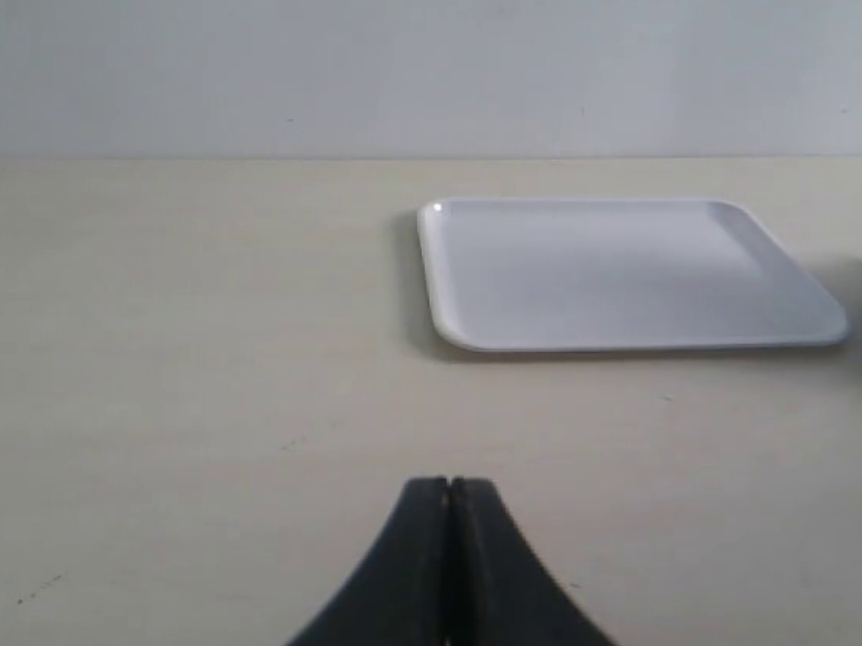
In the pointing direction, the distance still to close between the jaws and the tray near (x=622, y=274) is 15.6 in.
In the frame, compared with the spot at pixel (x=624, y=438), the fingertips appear lower.
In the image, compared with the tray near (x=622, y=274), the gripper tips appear lower.
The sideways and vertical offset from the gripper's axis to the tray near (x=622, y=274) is 4.6 in right and 2.9 in down.
